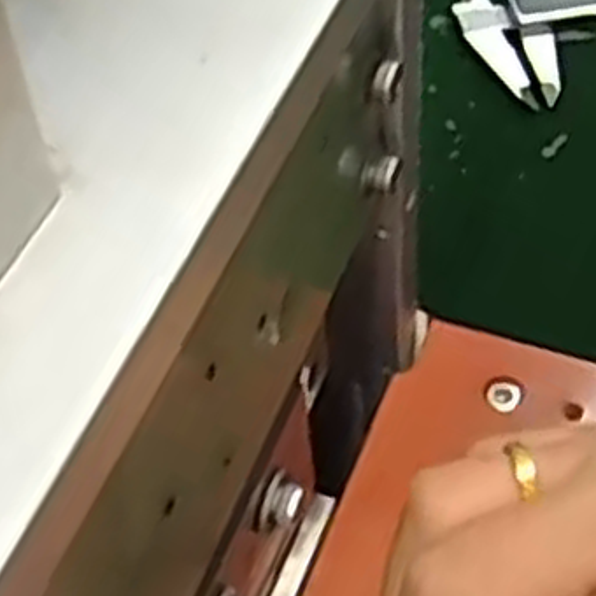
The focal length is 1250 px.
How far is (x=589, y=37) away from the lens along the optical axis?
1.731 feet

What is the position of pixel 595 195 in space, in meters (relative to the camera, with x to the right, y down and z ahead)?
(0.116, -0.040, 0.479)

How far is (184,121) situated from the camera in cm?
17.1

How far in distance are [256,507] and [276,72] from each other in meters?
0.102

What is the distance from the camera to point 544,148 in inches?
19.63

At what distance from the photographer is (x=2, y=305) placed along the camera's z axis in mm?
155

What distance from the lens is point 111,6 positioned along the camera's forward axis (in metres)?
0.187

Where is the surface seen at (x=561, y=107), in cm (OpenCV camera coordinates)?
(11.0, -7.9, 50.8)

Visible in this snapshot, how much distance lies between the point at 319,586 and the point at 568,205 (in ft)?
0.830

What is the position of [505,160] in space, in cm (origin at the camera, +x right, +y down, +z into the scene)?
(8.3, -5.5, 49.4)

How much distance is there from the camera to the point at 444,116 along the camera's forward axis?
0.513m

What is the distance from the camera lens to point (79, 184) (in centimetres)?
16.5

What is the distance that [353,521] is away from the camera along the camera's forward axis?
28.1 centimetres

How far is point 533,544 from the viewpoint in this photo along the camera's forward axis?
0.715 ft
